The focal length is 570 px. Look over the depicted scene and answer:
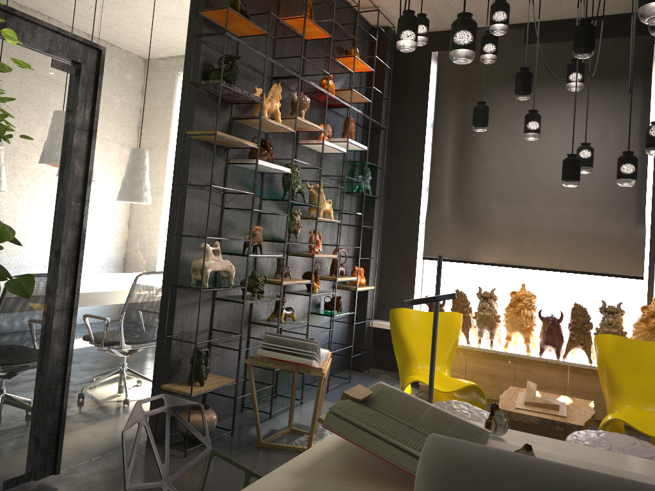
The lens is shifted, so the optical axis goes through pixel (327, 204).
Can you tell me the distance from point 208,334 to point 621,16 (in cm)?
501

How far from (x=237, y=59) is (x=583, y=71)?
2513mm

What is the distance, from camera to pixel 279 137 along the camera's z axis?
486cm

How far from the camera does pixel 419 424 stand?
1.68 meters

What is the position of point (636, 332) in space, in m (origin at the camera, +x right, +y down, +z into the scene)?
(2.63, 1.09, 4.81)

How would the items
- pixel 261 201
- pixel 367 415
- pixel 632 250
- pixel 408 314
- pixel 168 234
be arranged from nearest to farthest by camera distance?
pixel 367 415 → pixel 168 234 → pixel 261 201 → pixel 408 314 → pixel 632 250

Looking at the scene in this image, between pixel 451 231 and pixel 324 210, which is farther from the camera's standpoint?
pixel 451 231

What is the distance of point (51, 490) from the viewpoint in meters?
3.00

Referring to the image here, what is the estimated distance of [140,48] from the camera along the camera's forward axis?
350 centimetres

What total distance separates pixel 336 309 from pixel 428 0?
128 inches

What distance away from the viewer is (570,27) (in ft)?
19.3

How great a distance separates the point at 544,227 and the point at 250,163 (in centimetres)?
331

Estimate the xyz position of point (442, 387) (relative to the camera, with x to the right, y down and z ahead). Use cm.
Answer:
(90, 143, 441)

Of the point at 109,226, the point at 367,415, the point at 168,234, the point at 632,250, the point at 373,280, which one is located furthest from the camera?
the point at 373,280

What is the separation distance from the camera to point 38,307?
9.81 ft

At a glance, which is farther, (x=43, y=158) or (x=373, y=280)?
(x=373, y=280)

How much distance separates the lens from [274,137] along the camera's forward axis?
15.7 feet

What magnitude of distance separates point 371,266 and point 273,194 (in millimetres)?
1993

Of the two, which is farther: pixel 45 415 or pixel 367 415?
pixel 45 415

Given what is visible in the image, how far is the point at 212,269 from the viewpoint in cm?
380

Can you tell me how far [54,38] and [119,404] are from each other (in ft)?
7.13

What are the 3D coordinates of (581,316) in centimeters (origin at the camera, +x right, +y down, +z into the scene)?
(224, 99, 500)

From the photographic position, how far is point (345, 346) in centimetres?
628
